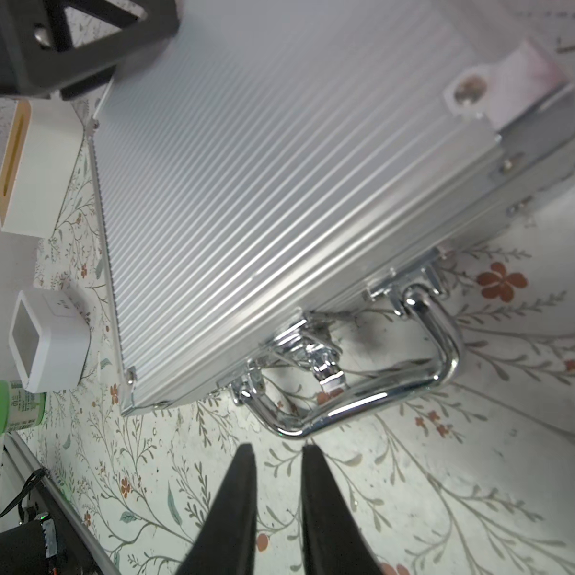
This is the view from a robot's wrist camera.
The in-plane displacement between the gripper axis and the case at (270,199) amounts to 0.4 centimeters left and 6.1 centimeters up.
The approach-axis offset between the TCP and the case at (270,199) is 5.5 centimeters.
